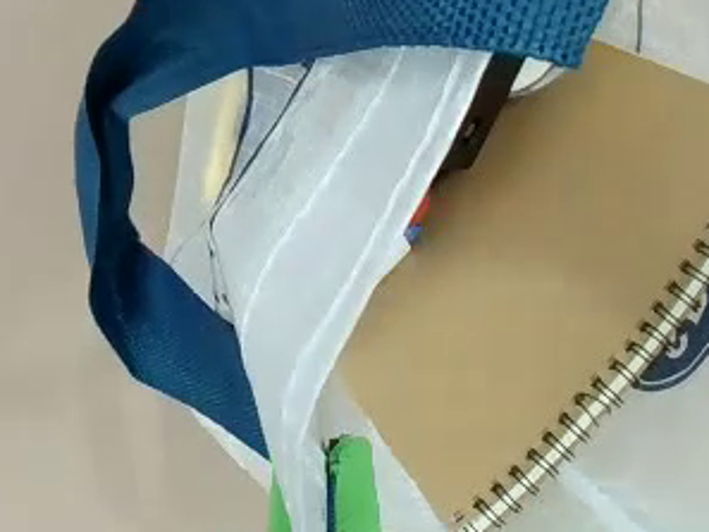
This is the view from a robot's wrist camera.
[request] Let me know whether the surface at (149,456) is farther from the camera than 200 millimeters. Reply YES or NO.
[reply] YES
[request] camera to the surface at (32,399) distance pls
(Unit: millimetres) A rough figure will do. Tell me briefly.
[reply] 372 millimeters from the camera.
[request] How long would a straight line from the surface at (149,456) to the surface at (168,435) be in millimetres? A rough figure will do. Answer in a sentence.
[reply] That's roughly 15 millimeters.
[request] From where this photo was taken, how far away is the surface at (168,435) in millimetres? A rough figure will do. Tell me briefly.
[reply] Roughly 396 millimeters.
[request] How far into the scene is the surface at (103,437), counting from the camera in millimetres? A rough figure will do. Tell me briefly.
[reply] Roughly 387 millimeters from the viewpoint.
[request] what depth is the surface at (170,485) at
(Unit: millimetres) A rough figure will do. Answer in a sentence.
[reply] The depth is 403 millimeters.
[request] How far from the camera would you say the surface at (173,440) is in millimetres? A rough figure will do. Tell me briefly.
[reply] Depth: 397 millimeters.
